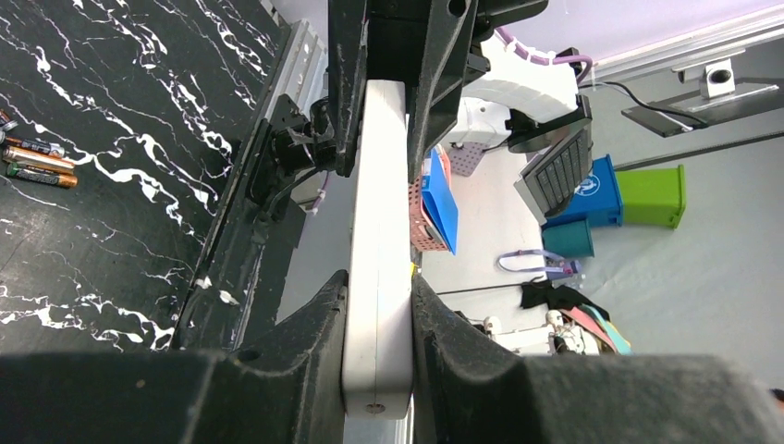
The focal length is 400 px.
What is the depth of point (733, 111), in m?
0.640
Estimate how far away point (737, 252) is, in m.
2.276
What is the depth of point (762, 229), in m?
2.282
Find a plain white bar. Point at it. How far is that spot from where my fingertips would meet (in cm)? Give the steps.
Where the fingertips would meet: pixel (378, 273), depth ≈ 14.9 cm
Plain white bar: pixel (379, 342), depth ≈ 10.8 cm
Ahead = object depth - fingertip depth = 10.8 - 14.9 = -4.1 cm
Right of the fingertips ≈ 0.1 cm
Down from the fingertips ≈ 1.4 cm
Distance = sqrt(ahead^2 + right^2 + down^2) = sqrt((-4.1)^2 + 0.1^2 + 1.4^2) = 4.3 cm
